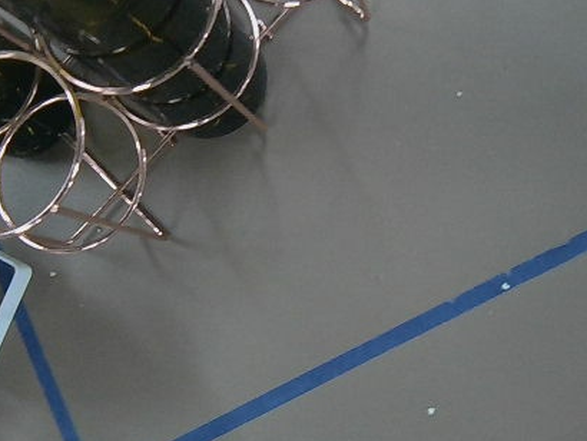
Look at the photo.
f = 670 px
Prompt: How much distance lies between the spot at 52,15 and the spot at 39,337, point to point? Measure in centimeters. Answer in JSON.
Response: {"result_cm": 22.0}

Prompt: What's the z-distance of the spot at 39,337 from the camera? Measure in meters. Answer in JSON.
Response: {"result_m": 0.401}

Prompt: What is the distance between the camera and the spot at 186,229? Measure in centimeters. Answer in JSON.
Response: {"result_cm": 38.9}

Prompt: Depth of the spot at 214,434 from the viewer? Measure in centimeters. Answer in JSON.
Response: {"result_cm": 36.7}

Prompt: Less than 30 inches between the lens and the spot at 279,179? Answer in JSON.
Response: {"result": true}

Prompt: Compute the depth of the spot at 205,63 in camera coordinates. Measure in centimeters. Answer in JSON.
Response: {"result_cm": 30.7}

